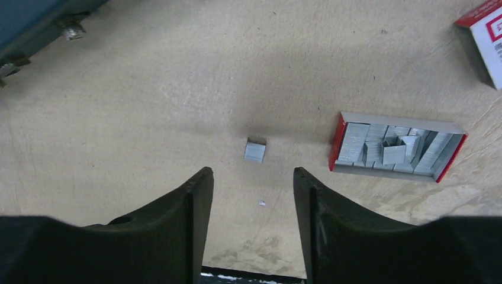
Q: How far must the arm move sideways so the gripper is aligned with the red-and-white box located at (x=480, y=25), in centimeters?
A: right 9.9 centimetres
